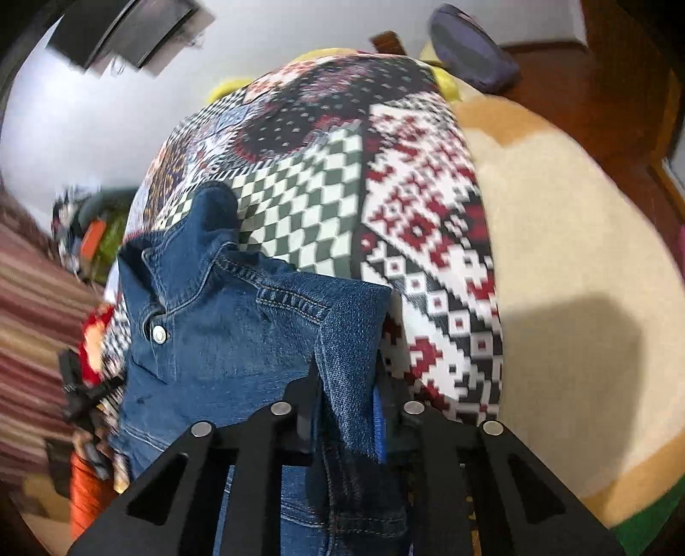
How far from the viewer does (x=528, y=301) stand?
0.091 metres

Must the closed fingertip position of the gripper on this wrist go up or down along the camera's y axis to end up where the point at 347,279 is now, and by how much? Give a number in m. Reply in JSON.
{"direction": "up", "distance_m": 0.040}

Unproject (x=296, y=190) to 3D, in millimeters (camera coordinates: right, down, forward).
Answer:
(-40, -78, 200)

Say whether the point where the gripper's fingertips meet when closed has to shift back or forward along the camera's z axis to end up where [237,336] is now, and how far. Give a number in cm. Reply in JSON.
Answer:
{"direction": "forward", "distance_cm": 3.6}

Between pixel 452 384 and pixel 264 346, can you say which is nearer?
pixel 452 384

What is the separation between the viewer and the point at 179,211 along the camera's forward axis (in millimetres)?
264

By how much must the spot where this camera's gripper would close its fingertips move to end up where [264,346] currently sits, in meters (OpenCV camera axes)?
(-0.051, 0.000, 0.025)

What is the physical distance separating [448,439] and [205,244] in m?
0.193

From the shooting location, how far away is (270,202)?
0.215 m

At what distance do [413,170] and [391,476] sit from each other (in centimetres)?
15.8

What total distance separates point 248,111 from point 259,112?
12.3 cm

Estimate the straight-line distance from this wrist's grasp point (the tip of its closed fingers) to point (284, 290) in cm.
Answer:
5.1

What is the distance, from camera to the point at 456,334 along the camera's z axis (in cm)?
10.4

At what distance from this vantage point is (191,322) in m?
0.191

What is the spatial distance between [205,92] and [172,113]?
0.750 ft

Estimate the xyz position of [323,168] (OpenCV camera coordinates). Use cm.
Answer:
(-1.8, -9.3, 19.0)

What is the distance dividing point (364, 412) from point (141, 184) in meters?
0.798

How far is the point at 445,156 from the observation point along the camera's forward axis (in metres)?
0.132

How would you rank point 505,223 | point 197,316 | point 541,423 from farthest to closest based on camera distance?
1. point 197,316
2. point 505,223
3. point 541,423

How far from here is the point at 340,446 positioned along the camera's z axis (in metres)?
0.086

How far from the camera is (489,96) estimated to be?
0.467 feet

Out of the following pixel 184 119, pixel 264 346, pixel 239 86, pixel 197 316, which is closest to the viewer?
pixel 264 346

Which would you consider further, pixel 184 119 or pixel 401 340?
pixel 184 119

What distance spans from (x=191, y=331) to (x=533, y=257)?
23.7cm

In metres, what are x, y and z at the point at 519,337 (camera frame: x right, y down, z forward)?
(0.071, 0.020, 0.089)

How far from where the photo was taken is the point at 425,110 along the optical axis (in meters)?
0.160

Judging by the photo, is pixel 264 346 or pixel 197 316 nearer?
pixel 264 346
